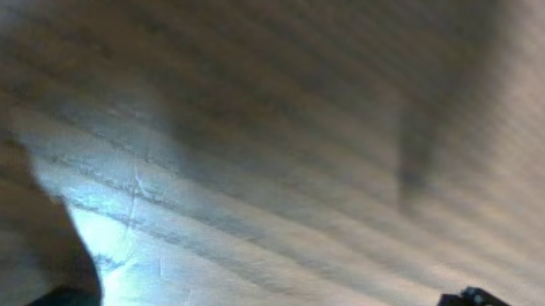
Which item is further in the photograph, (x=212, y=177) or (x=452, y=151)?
(x=452, y=151)

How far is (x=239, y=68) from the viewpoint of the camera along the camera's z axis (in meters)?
0.085

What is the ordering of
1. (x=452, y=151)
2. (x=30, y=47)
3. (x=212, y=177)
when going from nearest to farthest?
(x=30, y=47) < (x=212, y=177) < (x=452, y=151)

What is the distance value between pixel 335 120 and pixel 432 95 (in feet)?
0.085

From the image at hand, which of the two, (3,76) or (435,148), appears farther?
(435,148)

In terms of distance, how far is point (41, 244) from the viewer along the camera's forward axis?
0.085 metres

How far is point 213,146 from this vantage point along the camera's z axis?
90 millimetres

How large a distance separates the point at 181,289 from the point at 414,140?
67 millimetres

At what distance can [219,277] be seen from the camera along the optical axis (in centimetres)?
10.4

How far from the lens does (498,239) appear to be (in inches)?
5.40

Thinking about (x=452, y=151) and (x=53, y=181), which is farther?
(x=452, y=151)

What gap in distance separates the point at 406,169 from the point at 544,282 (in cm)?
9.1

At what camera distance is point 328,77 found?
9.3 centimetres

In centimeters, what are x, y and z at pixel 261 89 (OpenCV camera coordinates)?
(-0.2, -1.3, 8.9)

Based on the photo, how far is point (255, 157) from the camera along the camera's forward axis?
9.4 centimetres

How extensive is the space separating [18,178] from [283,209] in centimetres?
5.5

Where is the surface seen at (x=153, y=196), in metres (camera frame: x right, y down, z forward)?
(-0.024, 0.009, 0.090)

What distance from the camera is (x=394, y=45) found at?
0.096 metres

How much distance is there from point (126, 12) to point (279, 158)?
0.043 meters

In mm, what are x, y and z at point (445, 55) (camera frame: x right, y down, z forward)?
(40, -22, 102)

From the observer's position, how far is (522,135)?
0.122 metres

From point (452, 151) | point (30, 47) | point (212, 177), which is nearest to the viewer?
point (30, 47)

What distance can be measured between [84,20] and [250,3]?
0.029m
